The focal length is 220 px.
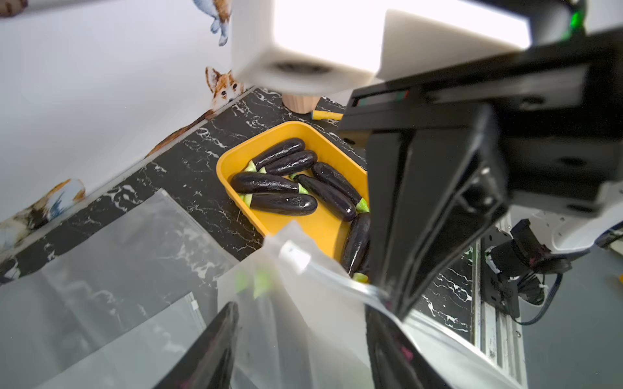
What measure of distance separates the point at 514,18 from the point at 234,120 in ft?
1.917

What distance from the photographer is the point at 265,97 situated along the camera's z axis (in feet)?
2.169

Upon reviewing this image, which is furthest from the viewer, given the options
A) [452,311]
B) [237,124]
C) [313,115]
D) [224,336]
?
[313,115]

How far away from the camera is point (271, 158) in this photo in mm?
484

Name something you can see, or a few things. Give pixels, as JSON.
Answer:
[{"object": "zipper strip", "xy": [323, 269]}]

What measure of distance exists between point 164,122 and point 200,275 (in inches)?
12.79

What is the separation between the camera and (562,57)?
0.059m

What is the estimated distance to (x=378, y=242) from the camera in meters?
0.090

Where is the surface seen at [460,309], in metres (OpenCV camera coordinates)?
(0.300, 0.216, 0.416)

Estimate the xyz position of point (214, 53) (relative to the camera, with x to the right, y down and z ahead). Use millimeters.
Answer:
(-211, -300, 511)

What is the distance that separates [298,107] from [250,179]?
0.283 meters

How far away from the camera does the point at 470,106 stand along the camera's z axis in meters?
0.072

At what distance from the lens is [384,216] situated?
0.290ft

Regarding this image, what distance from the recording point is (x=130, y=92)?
388 mm

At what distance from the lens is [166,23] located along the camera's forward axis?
38.8 centimetres

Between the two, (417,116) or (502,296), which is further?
(502,296)

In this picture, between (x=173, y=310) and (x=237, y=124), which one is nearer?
(x=173, y=310)

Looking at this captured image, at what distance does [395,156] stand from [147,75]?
0.487 metres
